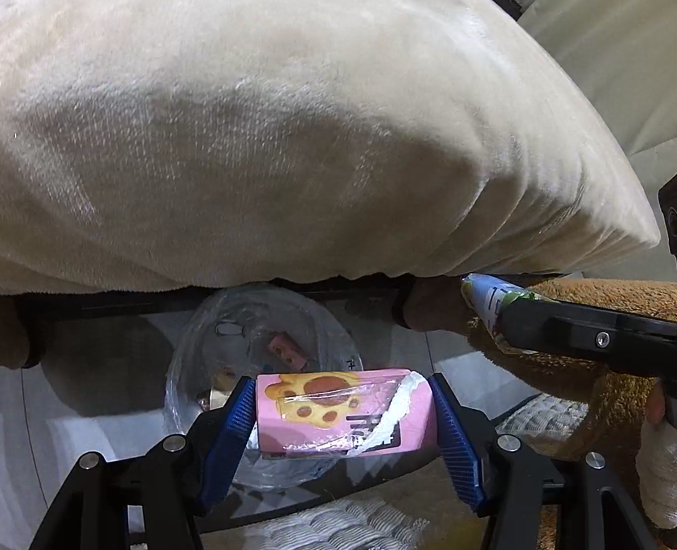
- please estimate depth for the spot at pixel <108, 141>
- 73 mm.
- Give the pixel coordinates of a pink wrapper.
- <345, 413>
- depth of the big cream pillow seen at <260, 131>
- 94 mm.
